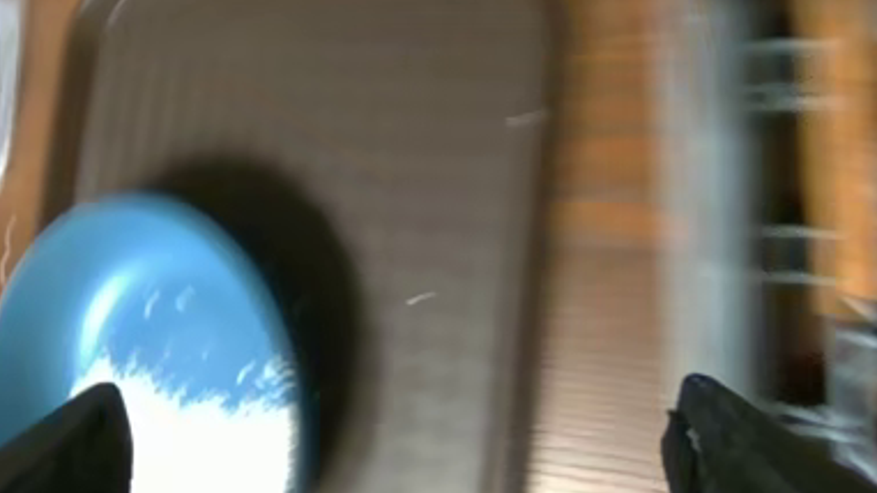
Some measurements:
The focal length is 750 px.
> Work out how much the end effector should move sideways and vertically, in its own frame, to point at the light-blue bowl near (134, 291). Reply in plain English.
Go 5.4 inches left and 6.0 inches down.
